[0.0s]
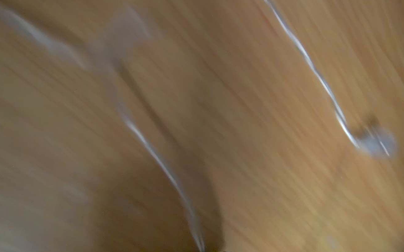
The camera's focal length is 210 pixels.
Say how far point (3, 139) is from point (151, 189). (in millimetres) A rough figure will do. 50 millimetres
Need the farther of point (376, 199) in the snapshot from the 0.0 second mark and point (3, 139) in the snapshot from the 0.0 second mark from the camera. point (376, 199) in the snapshot from the 0.0 second mark
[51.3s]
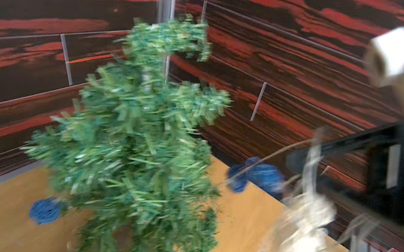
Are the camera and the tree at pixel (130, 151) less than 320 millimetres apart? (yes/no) yes
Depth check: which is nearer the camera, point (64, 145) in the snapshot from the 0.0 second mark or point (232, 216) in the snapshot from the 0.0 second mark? point (64, 145) in the snapshot from the 0.0 second mark
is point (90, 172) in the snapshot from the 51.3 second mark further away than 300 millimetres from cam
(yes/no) no
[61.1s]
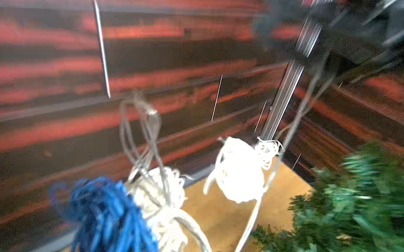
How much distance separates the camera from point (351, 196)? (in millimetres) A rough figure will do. 187 millimetres
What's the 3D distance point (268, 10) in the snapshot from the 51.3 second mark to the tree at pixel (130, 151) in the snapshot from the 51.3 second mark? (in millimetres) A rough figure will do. 433 millimetres
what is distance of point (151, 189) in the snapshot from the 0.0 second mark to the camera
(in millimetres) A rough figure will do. 86 millimetres
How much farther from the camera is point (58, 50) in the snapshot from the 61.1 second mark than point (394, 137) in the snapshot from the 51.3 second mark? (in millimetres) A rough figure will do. 96 millimetres
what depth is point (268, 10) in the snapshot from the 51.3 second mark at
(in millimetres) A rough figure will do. 484 millimetres
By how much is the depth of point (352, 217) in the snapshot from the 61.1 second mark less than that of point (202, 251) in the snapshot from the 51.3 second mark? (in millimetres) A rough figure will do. 92 millimetres
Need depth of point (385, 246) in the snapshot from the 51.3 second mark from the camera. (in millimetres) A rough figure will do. 480 millimetres
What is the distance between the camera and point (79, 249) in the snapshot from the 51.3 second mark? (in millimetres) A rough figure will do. 304 millimetres
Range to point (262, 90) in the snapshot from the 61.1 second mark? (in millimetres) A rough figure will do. 585 millimetres
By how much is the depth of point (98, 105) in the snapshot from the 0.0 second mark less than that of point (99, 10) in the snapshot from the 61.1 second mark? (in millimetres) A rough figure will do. 169 millimetres
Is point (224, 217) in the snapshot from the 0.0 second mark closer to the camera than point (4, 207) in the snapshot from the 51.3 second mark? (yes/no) yes
